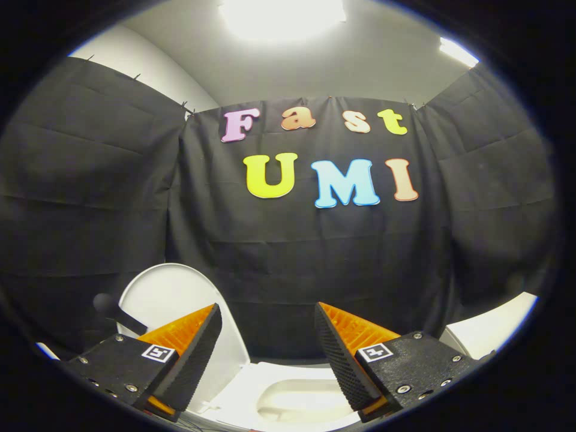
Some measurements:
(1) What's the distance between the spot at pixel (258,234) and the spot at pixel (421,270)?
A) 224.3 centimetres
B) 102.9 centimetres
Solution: B
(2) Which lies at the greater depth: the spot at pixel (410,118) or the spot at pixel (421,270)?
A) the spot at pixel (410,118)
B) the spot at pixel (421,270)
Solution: A
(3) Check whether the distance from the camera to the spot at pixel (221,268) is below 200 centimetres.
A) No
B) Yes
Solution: B
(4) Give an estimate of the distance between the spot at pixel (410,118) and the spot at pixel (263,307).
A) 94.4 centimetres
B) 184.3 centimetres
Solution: B
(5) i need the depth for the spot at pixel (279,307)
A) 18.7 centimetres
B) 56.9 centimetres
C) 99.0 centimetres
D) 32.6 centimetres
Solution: C
